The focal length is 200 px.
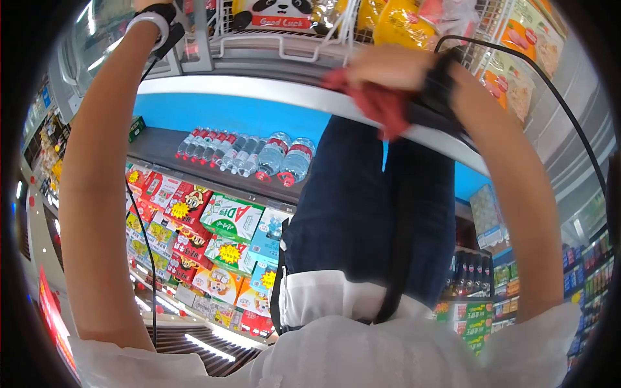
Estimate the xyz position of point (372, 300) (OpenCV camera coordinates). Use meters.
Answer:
(0.079, 0.152, 0.267)

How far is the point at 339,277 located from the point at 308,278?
0.170 feet

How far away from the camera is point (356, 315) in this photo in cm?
26.7

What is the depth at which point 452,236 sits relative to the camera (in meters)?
0.371

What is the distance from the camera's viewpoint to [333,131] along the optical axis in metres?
0.465

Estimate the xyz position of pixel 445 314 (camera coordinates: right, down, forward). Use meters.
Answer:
(0.690, 0.632, 0.804)

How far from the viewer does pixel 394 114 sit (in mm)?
196

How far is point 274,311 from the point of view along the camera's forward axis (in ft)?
1.078

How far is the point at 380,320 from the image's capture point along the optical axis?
257 millimetres

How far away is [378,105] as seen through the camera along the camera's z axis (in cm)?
19.5

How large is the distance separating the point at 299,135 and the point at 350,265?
1.103 metres

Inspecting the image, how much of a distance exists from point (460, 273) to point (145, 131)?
9.705ft

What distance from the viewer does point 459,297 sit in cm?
90.2

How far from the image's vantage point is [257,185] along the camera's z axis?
1134mm

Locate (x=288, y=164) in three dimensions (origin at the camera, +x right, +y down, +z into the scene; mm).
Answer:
(-188, -213, 1149)
